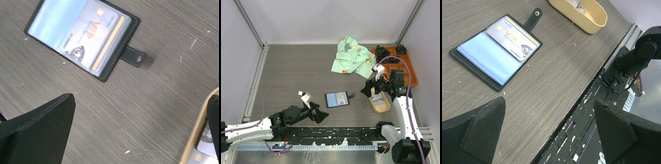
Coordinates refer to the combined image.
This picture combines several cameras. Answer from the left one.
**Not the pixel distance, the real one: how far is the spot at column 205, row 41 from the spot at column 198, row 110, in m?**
0.090 meters

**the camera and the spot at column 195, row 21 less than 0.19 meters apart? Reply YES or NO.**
NO

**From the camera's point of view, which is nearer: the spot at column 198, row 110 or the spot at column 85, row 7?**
the spot at column 198, row 110

